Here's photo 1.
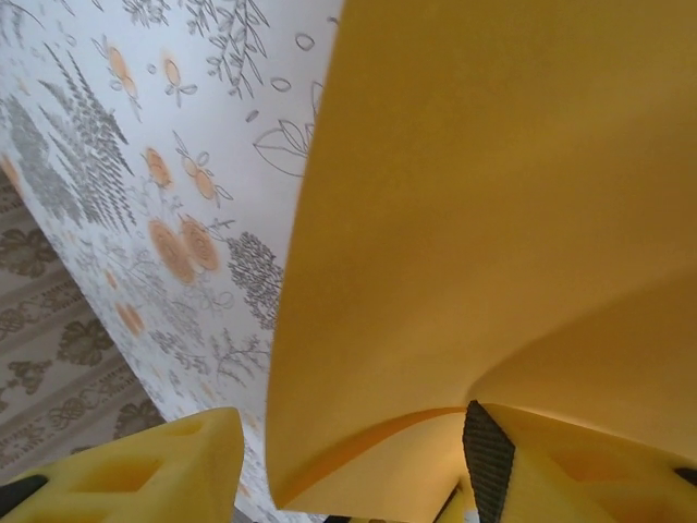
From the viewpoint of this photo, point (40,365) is 550 mm away.
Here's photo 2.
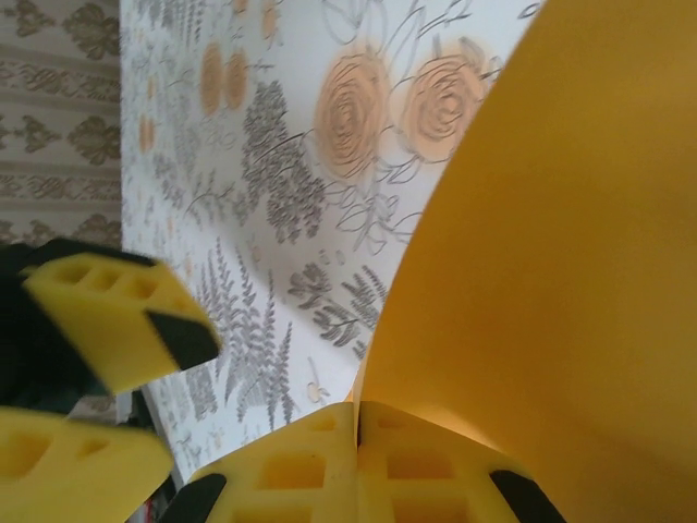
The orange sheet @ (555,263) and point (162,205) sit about 352 mm from each other.
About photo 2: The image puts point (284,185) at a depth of 178 mm.
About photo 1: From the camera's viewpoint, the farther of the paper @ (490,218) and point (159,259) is point (159,259).
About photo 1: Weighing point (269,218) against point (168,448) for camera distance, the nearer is point (168,448).
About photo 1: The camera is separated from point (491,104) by 81 mm.
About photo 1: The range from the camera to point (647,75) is 65 mm.
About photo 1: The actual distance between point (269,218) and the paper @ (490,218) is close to 84 mm.
